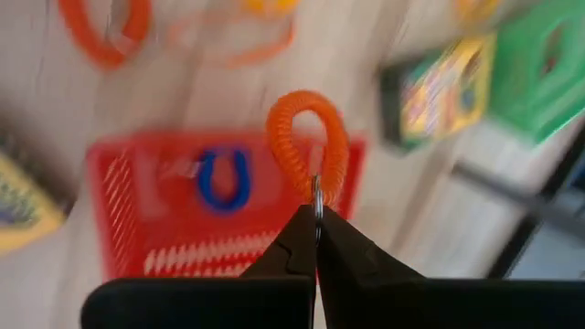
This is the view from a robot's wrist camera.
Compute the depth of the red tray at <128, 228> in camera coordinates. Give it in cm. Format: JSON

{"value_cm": 19.9}

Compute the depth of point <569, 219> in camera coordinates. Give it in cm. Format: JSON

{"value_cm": 40.9}

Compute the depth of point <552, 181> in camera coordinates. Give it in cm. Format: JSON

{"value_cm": 44.0}

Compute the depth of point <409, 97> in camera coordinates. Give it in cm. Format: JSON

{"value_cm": 22.9}

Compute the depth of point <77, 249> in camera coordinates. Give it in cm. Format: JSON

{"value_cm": 19.7}

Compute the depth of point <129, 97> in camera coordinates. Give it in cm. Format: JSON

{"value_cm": 17.5}

